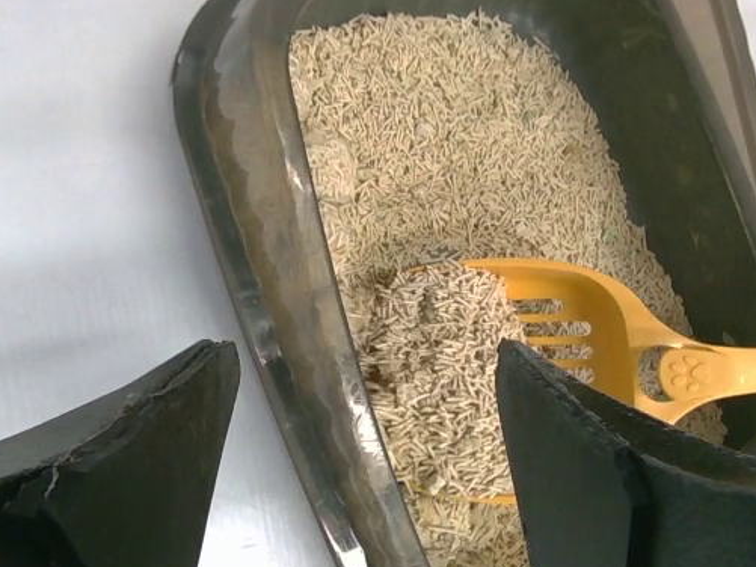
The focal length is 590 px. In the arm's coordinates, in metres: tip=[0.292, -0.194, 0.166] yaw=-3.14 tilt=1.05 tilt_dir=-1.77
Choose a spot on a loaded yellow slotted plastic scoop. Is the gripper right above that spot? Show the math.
Loaded yellow slotted plastic scoop: pixel (700, 373)
Going straight down, the gripper lands at: (302, 355)
Offset right in the picture ≈ 0.155 m
Offset up in the picture ≈ -0.005 m
Picture right, in the arm's axes = (cos(yaw), sin(yaw)) = (cos(-3.14), sin(-3.14)) = (-1.000, -0.002)
Picture up, in the arm's axes = (-sin(yaw), cos(yaw)) = (0.002, -1.000)
Move = offset right × picture right + offset up × picture up = 0.155 × (-1.000, -0.002) + (-0.005) × (0.002, -1.000) = (-0.155, 0.005) m
Target = tip + move = (0.292, -0.194) + (-0.155, 0.005) = (0.137, -0.189) m
Distance to move = √((-0.155)² + 0.005²) = 0.155 m
Lined up (within 0.02 m)? 0.155 ≥ 0.02, so no
